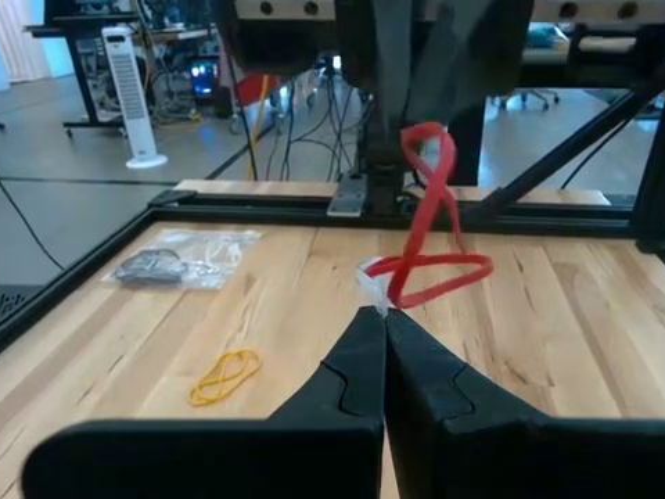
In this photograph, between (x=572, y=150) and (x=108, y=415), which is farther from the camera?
(x=572, y=150)

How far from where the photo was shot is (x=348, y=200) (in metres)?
0.720

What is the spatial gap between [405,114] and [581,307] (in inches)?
17.54

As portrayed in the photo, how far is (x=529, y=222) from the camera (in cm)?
63.8

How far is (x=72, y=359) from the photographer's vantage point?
0.448 m

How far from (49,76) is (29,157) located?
202.2cm

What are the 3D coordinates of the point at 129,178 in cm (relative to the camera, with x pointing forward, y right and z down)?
(336.8, -150.9, -53.1)

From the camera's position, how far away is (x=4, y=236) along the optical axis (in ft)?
8.489

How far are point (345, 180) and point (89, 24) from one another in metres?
3.890

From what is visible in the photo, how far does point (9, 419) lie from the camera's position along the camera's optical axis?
0.383m

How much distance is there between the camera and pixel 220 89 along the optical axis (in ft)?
15.315

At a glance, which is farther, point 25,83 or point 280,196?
point 25,83

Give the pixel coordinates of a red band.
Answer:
[434, 264]

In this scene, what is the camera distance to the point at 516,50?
171mm

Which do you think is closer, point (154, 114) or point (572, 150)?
point (572, 150)

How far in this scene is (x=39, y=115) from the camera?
532.1 centimetres

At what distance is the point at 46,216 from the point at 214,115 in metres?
2.476

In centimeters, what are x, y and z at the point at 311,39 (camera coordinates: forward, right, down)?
(21.5, -1.0, -10.0)
